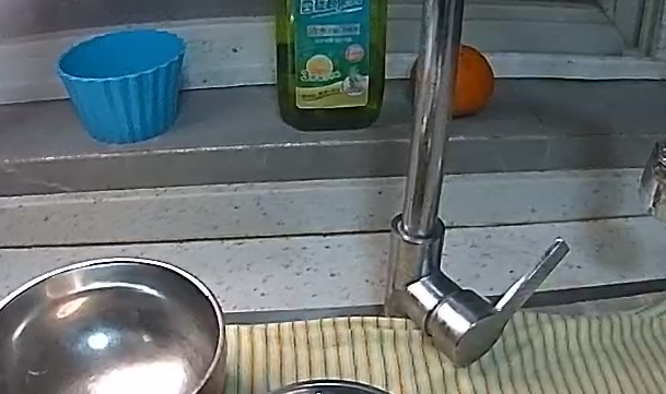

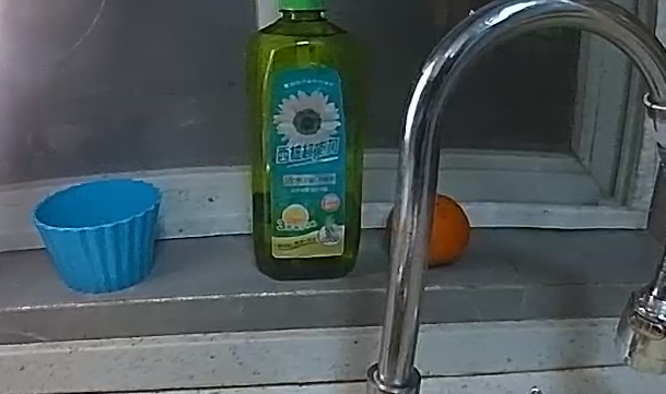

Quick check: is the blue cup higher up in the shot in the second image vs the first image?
no

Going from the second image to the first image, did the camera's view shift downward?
yes

